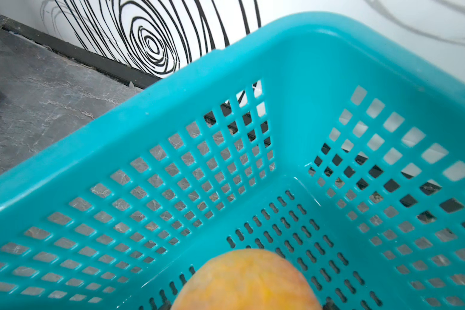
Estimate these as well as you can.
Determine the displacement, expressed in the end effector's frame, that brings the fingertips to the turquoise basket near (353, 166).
6.7 centimetres to the right, 3.8 centimetres up and 5.5 centimetres forward
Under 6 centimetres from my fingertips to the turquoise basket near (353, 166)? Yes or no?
No
